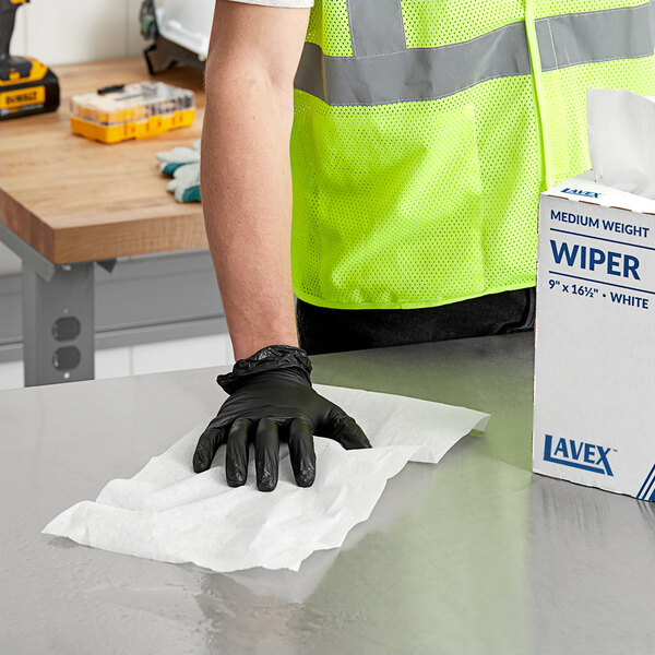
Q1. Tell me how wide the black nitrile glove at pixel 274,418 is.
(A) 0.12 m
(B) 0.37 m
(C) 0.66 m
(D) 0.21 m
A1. (A)

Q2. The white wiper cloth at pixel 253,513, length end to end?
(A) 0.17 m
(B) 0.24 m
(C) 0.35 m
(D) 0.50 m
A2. (C)

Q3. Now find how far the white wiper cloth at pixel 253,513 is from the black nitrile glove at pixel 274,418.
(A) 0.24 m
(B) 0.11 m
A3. (B)

